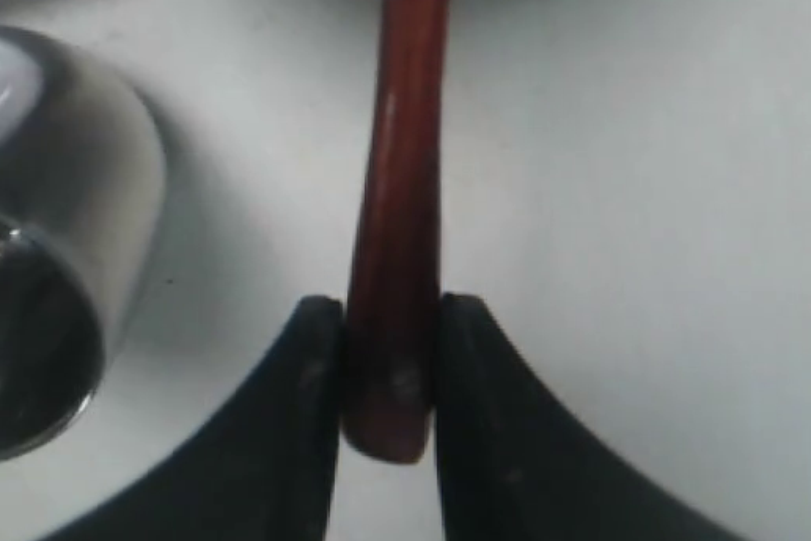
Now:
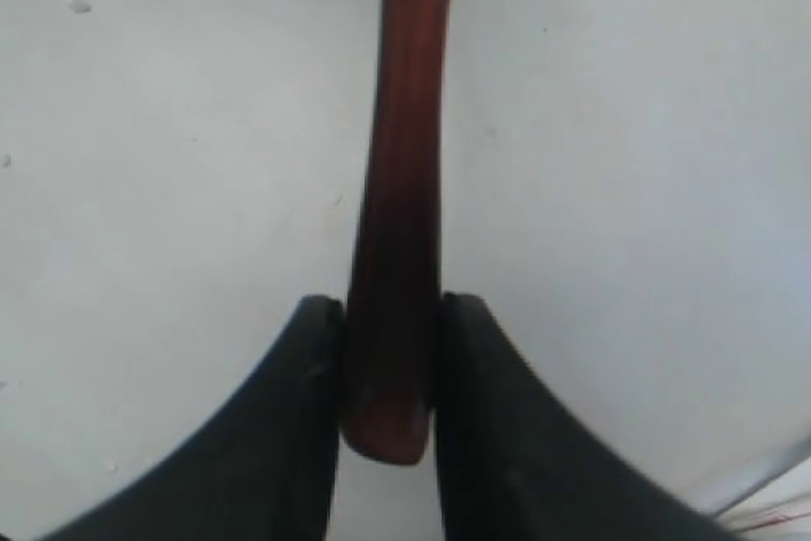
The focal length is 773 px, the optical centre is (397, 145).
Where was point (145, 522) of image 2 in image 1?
on the gripper
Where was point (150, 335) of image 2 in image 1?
out of view
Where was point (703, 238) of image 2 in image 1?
out of view
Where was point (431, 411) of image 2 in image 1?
on the gripper
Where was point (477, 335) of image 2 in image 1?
on the gripper
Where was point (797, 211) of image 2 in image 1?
out of view
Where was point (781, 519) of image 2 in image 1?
out of view
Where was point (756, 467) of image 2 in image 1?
out of view
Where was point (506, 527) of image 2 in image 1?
on the gripper
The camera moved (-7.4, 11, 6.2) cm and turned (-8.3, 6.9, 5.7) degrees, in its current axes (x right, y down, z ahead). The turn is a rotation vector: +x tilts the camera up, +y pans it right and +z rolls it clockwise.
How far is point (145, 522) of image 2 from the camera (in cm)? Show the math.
Same point in image 1: it moves with the camera, so can't triangulate
Depth by eye ≈ 6.2 cm
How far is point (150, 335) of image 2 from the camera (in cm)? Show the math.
Same point in image 1: out of view, so can't triangulate
Depth by eye ≈ 26.0 cm
